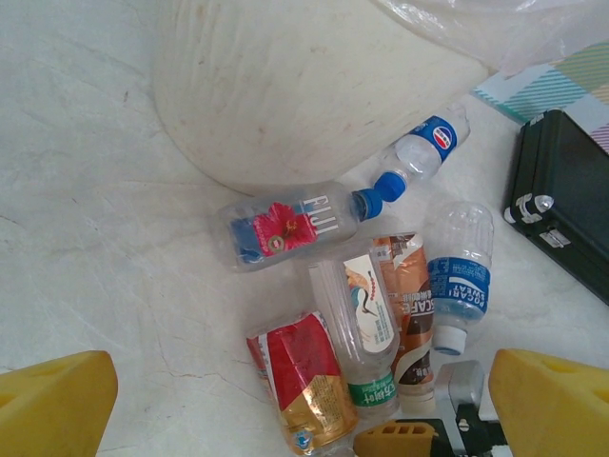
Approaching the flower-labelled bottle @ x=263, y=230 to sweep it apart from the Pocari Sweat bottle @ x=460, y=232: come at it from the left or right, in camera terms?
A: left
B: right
B
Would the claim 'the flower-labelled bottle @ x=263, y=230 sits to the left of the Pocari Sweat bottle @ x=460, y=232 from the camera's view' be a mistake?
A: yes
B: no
B
